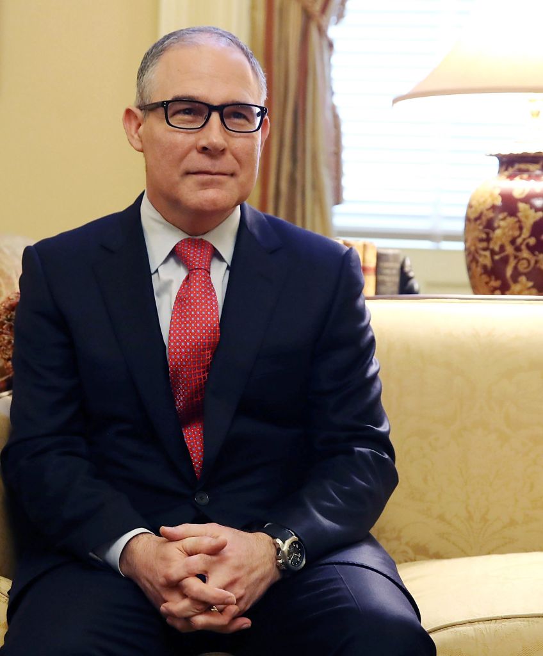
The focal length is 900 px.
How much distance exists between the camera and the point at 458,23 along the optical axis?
137 inches

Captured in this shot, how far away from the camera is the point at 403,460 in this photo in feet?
6.24

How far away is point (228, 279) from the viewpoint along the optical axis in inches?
63.3

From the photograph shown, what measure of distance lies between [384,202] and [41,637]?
262cm

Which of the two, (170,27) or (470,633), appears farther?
(170,27)

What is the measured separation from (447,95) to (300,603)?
4.38 ft

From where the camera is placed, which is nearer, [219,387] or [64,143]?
[219,387]

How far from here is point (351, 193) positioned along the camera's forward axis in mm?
3619

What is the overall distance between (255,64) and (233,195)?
10.1 inches

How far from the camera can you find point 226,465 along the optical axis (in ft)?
5.11

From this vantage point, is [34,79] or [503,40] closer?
[503,40]

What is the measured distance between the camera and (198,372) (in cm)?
154

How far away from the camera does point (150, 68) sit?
5.31 ft

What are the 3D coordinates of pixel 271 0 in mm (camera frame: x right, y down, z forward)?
(1, -1150, 3176)

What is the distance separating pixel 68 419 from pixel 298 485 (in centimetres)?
42

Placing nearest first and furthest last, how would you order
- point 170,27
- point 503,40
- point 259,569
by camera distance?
point 259,569
point 503,40
point 170,27

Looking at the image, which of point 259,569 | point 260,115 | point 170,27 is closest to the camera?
point 259,569

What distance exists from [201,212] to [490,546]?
3.04 ft

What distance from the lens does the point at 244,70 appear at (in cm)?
161

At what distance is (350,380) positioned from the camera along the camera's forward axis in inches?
62.6

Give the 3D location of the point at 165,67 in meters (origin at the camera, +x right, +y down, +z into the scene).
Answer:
(-0.19, -0.46, 1.59)

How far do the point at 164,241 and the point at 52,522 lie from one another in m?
0.53

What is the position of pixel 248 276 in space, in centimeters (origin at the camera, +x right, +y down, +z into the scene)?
(-4, -9, 160)
